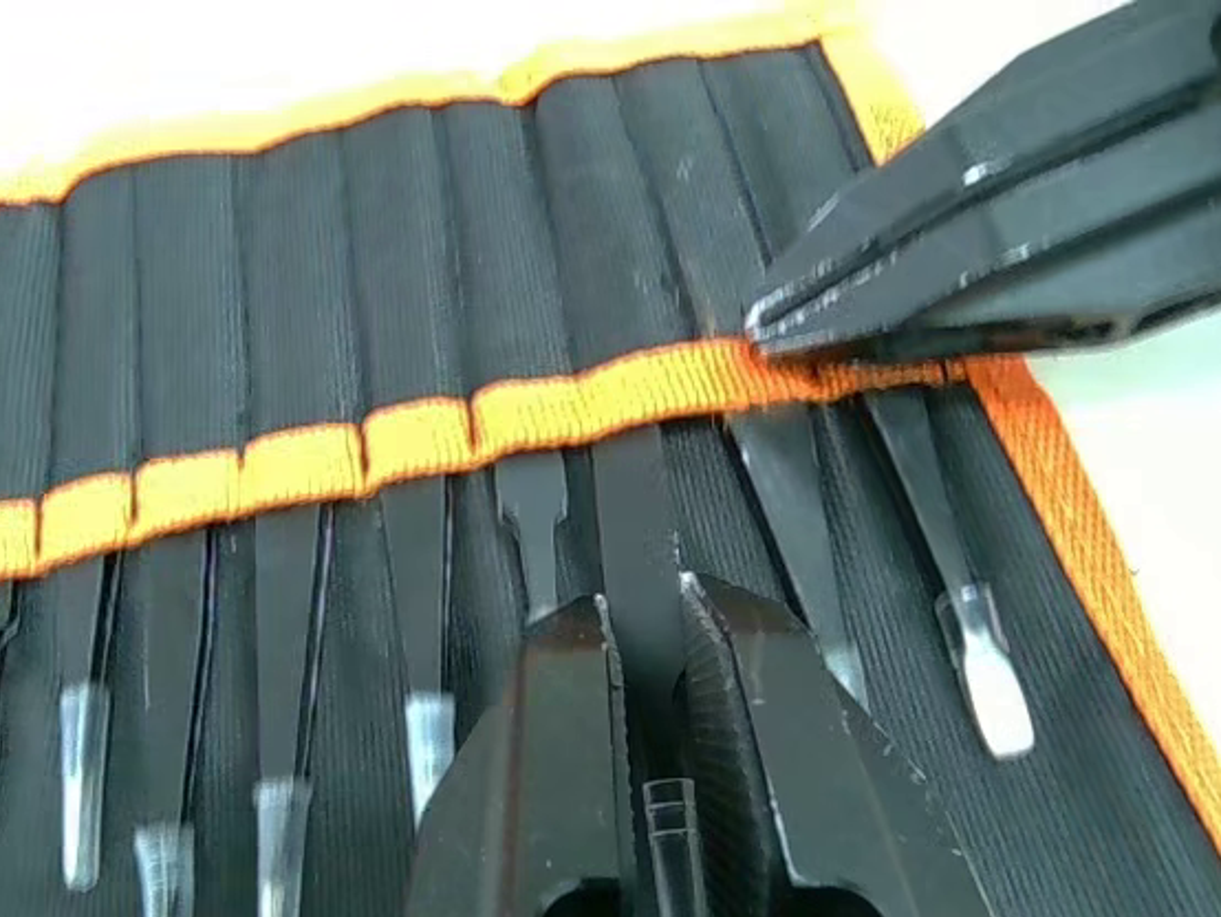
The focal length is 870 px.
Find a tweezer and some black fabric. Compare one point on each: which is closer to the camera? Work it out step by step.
Tweezer: pixel (1089, 203), depth ≈ 8.8 cm
Black fabric: pixel (404, 254), depth ≈ 12.8 cm
Compare the depths: 8.8 < 12.8
Answer: tweezer
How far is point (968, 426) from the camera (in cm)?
11.2
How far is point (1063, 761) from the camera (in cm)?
9.8
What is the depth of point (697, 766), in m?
0.088
